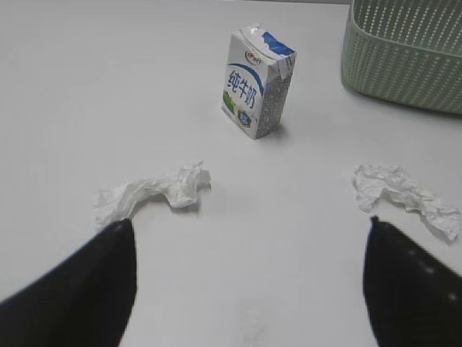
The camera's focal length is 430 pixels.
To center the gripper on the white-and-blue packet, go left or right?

right

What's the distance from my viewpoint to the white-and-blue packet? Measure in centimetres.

42.7 cm

